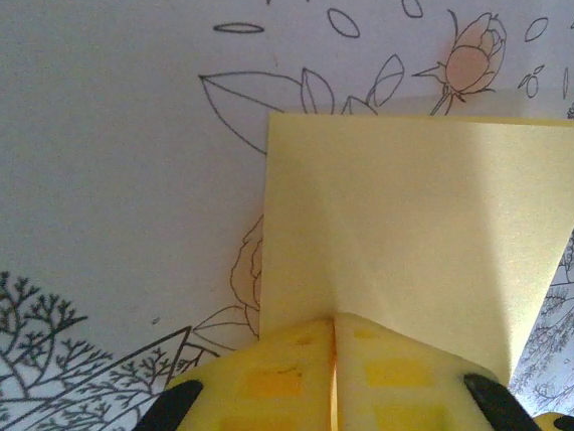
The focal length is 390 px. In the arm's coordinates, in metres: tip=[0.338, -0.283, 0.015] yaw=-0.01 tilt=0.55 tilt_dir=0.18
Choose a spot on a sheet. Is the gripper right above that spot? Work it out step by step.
Sheet: pixel (432, 230)
Where the gripper would land: (332, 333)
Gap right in the image ≈ 0.027 m
Gap up in the image ≈ 0.022 m
Image right, in the arm's axes = (cos(yaw), sin(yaw)) = (cos(-0.01), sin(-0.01)) = (1.000, -0.010)
Image up, in the arm's axes = (-sin(yaw), cos(yaw)) = (0.010, 1.000)
Move = gap right · image right + gap up · image up = 0.027 · (1.000, -0.010) + 0.022 · (0.010, 1.000) = (0.027, 0.022) m
New position = tip + move = (0.338, -0.283) + (0.027, 0.022) = (0.365, -0.261) m
Length of the move = √(0.027² + 0.022²) = 0.035 m
Lined up (within 0.02 m)? 0.035 ≥ 0.02, so no
